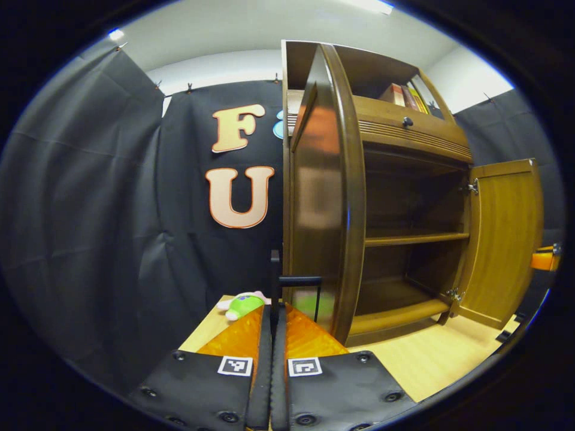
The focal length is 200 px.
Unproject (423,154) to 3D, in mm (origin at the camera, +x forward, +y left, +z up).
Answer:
(371, -347, 176)

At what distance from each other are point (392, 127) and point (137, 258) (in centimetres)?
108.1

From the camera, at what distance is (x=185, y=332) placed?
758 millimetres

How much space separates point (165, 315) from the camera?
27.20 inches

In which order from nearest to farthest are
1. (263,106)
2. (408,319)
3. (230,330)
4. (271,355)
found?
(271,355), (230,330), (408,319), (263,106)

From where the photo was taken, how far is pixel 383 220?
755 mm

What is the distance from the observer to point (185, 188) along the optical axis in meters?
0.936

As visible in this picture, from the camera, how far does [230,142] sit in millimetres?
872

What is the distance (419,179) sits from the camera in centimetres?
67.5

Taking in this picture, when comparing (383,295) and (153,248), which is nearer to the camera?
(383,295)

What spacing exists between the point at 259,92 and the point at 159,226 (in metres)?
1.033

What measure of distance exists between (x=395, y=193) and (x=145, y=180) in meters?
1.215

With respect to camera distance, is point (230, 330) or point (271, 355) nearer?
point (271, 355)

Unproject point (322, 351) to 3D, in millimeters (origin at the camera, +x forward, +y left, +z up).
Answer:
(68, -18, -73)

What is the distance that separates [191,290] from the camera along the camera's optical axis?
2.947 feet

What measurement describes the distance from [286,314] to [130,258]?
2.846 feet

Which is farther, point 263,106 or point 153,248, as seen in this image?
point 263,106

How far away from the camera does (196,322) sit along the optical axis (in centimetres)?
85.1

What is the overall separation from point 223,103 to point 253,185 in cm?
63.3

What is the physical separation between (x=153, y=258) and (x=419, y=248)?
123.3 cm

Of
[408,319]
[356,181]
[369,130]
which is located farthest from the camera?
[408,319]

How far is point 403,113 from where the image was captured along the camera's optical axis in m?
0.362

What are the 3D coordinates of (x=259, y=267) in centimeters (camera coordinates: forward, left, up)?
(92.9, 13.9, -30.2)
